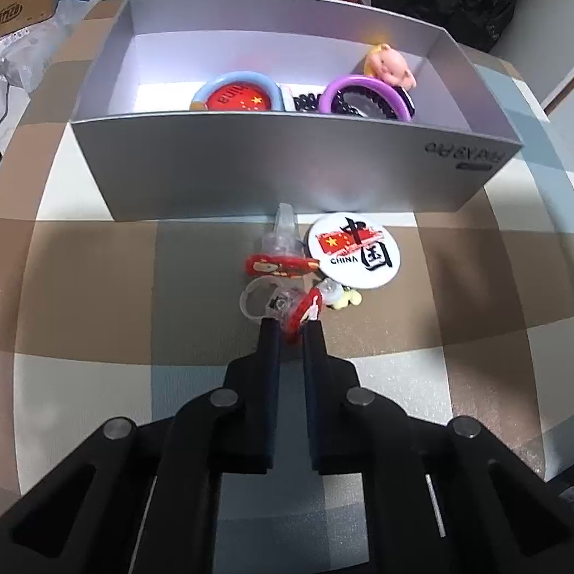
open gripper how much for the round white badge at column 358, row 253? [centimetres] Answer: 4.2 cm
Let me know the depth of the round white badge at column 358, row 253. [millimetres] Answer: 145 mm
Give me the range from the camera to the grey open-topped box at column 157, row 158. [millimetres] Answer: 107 mm
